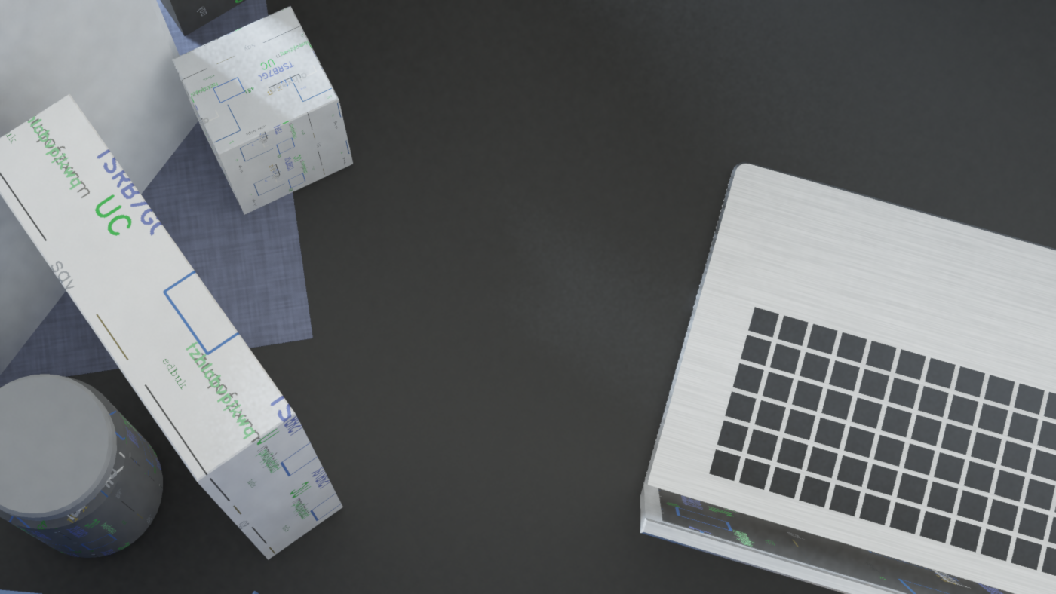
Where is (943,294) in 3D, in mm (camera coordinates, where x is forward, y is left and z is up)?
(1151, -263, 2)

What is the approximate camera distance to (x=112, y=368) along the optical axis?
3.743 ft

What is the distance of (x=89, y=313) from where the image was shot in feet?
2.85

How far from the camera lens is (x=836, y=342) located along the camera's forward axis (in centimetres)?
114.1

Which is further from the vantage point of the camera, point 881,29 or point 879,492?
point 881,29

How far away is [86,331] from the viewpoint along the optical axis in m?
1.15

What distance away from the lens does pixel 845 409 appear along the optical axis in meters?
1.13

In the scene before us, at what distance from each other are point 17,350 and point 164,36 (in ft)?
0.75

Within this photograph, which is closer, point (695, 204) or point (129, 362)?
point (129, 362)

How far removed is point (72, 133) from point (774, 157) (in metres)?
0.48

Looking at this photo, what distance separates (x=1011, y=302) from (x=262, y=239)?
0.48m

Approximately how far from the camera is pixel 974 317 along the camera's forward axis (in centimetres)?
114.7

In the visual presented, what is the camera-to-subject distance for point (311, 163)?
114.4 centimetres

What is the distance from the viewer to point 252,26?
3.556 ft

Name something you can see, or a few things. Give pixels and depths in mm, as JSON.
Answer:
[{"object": "box", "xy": [266, 108], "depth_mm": 1069}]

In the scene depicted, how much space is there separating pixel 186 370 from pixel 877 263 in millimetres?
487

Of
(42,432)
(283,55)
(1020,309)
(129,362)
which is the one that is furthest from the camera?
(1020,309)

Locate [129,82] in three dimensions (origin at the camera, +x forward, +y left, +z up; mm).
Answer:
(1055, 231, 124)
